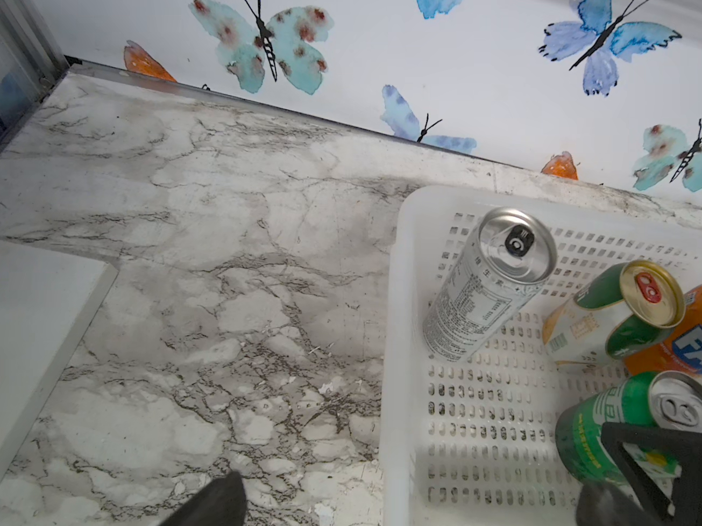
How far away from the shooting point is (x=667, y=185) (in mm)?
451

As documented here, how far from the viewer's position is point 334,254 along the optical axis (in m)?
0.38

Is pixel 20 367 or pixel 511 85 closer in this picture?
pixel 20 367

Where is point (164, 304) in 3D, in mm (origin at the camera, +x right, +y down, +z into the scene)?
(-158, 36, 345)

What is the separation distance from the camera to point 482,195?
0.29 metres

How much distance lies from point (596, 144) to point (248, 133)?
1.421 feet

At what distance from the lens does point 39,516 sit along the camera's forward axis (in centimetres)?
26.6

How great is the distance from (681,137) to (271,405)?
0.55 meters

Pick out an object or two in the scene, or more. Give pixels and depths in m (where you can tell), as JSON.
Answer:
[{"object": "orange Fanta can", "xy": [699, 337], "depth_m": 0.241}, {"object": "gold-topped green-and-cream can", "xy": [609, 314], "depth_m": 0.245}, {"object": "white lattice basket", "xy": [403, 354], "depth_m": 0.220}, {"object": "bright green can", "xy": [592, 432]}]

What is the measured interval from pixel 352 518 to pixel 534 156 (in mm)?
451

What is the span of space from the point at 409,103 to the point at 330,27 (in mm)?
114

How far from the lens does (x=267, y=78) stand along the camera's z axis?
1.573 feet

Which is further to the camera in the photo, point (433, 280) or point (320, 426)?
point (433, 280)

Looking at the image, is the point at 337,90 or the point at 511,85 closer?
the point at 511,85

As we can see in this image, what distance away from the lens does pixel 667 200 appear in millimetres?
455

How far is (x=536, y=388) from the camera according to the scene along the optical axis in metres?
0.31

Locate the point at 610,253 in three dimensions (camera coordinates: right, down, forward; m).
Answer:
(0.244, -0.009, 0.307)

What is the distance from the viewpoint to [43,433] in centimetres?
29.1
